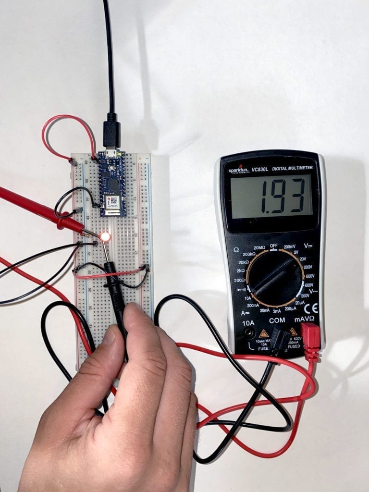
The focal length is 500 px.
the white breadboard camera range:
343 mm.
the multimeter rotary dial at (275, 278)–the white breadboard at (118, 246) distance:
108 mm.
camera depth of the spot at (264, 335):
334 mm.
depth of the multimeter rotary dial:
330 mm.
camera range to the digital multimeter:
333 mm.
